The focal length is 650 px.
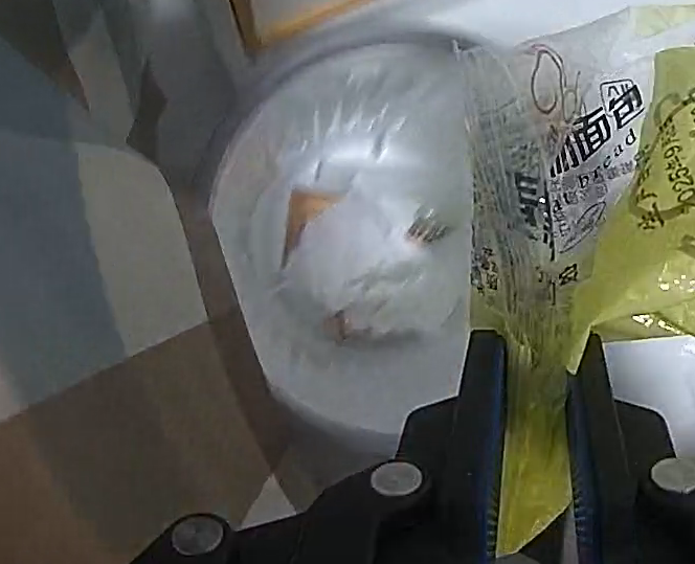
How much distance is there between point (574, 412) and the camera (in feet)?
0.309

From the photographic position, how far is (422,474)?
0.267ft

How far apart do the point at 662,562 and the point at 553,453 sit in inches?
1.78

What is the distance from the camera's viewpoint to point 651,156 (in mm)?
109

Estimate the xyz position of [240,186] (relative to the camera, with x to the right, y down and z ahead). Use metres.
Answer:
(-0.051, -0.042, 0.296)

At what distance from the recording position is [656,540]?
0.220ft

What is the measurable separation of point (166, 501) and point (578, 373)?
122 mm

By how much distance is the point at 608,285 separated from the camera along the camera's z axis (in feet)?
0.338

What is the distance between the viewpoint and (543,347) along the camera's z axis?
0.366 feet

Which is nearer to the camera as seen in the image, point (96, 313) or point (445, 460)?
point (445, 460)

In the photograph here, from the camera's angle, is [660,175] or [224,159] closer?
[660,175]

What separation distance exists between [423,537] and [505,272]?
0.208 ft

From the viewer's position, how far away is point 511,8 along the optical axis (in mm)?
494

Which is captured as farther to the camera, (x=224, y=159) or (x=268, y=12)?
(x=268, y=12)

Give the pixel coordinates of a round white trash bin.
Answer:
(343, 238)

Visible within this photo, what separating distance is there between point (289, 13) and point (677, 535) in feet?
1.148

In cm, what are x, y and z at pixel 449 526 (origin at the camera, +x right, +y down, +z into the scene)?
(1.1, 3.1, 7.6)

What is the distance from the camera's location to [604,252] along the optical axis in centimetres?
10.6
